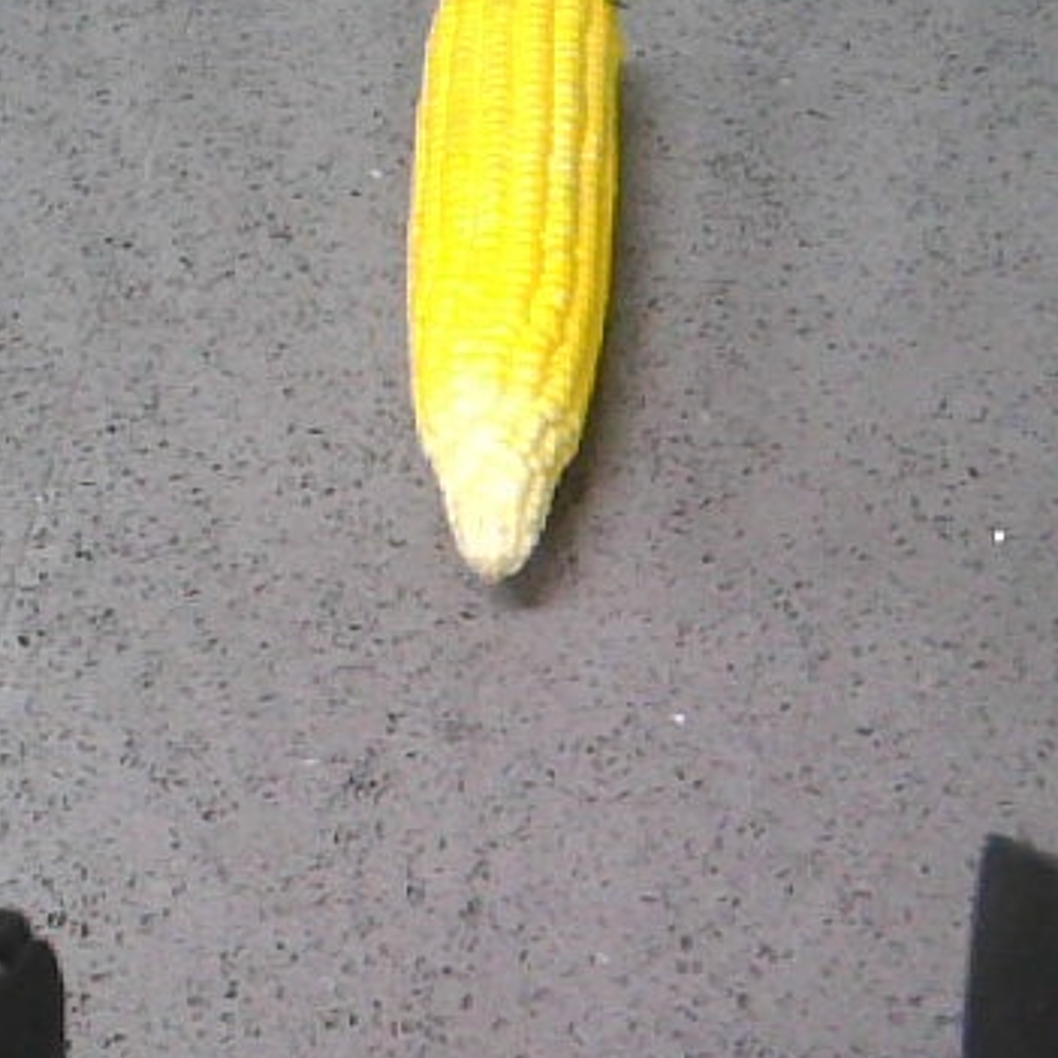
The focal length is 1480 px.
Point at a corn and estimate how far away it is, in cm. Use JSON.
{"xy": [510, 242], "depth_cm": 32.8}
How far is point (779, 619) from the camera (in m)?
0.323
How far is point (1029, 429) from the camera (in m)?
0.351
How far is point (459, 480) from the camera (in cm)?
31.0
